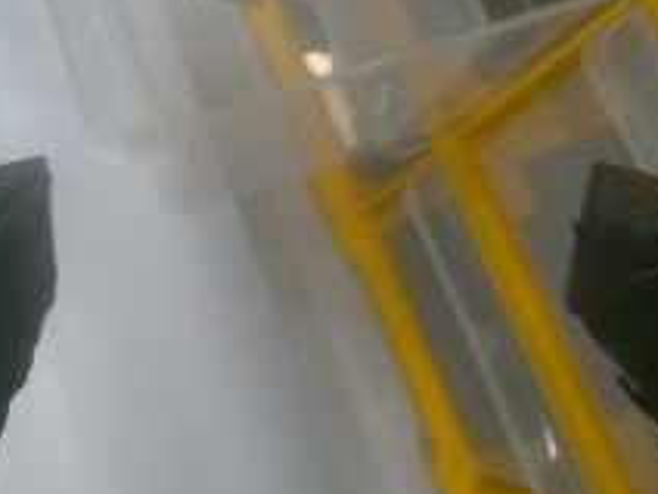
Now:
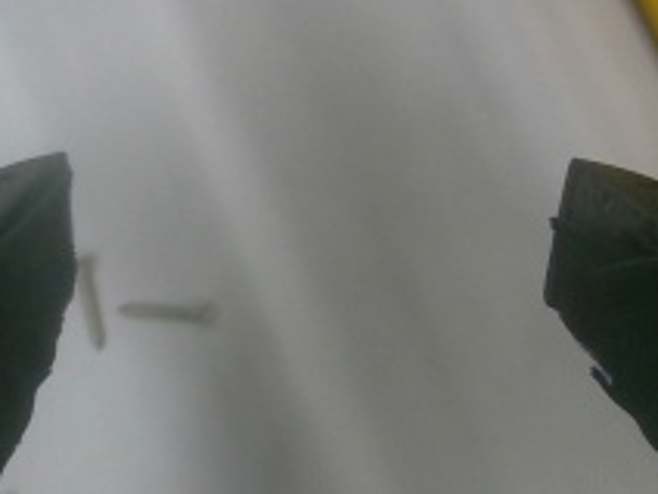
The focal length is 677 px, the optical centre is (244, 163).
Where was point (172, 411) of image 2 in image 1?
out of view
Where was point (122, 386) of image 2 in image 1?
out of view
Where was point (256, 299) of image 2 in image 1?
out of view
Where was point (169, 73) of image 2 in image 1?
[43, 403]
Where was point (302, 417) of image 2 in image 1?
out of view
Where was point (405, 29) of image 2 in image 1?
[217, 366]
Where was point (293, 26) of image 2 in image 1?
[136, 365]
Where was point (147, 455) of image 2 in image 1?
out of view
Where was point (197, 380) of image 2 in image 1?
out of view
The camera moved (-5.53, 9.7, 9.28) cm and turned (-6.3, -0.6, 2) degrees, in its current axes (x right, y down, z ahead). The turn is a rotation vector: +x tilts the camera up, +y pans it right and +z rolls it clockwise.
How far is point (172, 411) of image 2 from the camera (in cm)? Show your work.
Match in image 1: out of view, so can't triangulate
Depth ≈ 17.6 cm
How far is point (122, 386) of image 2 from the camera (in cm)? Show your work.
Match in image 1: out of view, so can't triangulate
Depth ≈ 17.6 cm
